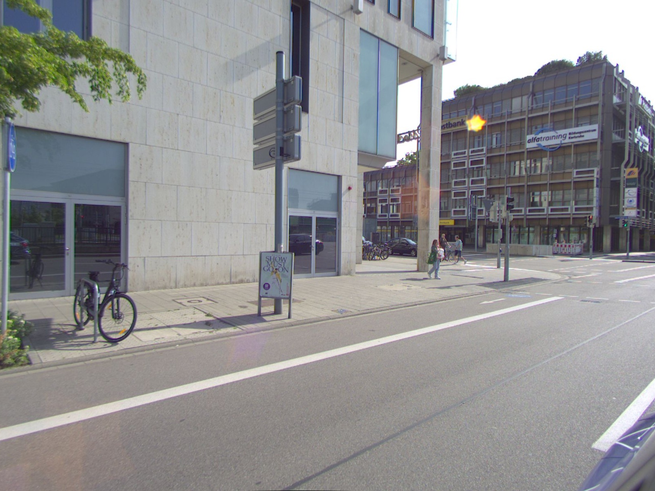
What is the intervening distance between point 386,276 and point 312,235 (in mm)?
3098

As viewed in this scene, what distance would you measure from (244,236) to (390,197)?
5980cm

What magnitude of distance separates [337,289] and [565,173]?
158ft

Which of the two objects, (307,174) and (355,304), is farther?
(307,174)

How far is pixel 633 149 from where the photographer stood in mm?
52241

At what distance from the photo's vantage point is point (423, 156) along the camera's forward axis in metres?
19.1

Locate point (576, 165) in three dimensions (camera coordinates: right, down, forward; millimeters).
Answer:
(28219, -8789, 48085)

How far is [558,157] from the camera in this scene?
5039 cm

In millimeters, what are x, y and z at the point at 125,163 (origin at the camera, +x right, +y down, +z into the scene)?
(-4959, -1926, 9669)

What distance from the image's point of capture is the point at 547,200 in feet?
188

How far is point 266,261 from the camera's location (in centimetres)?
798

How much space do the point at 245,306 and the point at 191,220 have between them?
11.4 ft

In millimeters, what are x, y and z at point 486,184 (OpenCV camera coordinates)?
(21104, -7769, 55480)

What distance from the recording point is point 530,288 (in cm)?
1375

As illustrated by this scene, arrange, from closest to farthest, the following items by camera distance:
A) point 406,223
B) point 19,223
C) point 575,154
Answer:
point 19,223 → point 575,154 → point 406,223

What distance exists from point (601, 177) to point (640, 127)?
793 cm

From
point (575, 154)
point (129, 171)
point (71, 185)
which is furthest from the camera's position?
point (575, 154)

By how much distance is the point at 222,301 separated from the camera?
9.02 m

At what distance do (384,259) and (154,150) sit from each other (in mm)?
19283

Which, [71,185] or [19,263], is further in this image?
[71,185]

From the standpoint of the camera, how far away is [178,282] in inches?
418

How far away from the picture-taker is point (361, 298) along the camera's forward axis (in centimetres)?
1046
